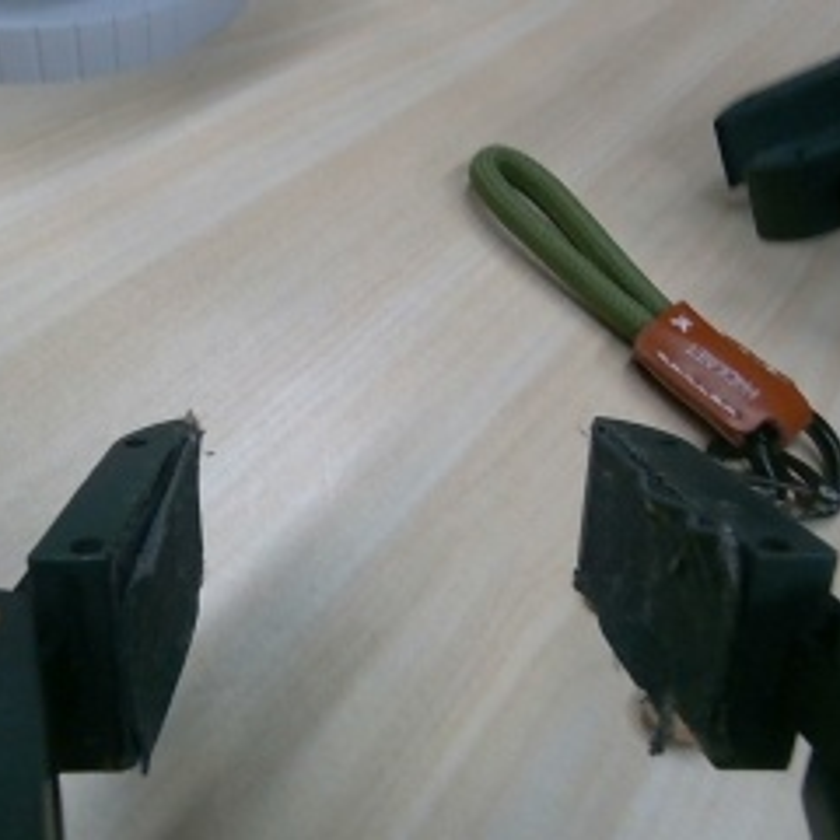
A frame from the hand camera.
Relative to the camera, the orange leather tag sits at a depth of 7 in.
